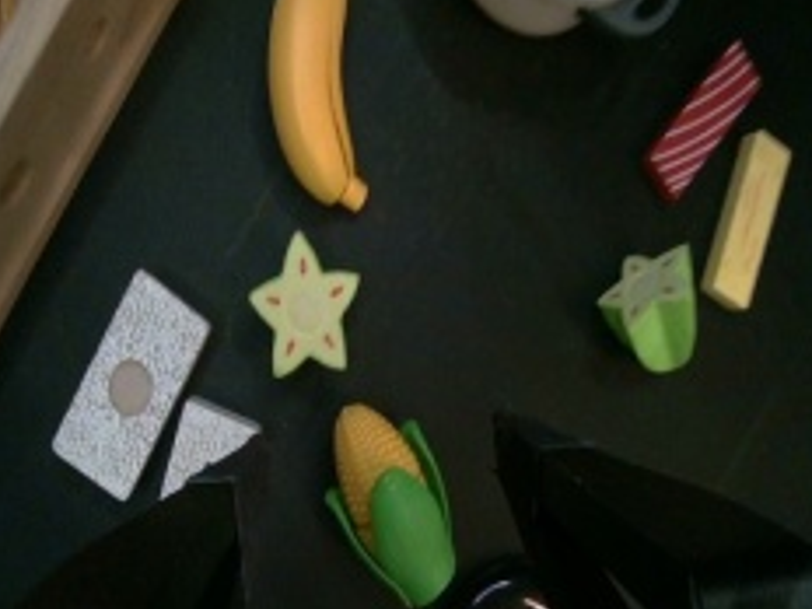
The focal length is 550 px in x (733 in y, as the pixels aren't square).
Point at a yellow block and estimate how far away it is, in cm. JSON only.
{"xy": [747, 218], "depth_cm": 31.2}
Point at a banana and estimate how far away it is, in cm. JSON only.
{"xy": [316, 75], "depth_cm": 24.2}
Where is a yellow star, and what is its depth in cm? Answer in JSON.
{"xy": [299, 302], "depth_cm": 24.3}
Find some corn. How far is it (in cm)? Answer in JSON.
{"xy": [390, 505], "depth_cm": 24.4}
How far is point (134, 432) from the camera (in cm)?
24.1
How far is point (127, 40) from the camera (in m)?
0.237
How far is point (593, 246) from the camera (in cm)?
30.4
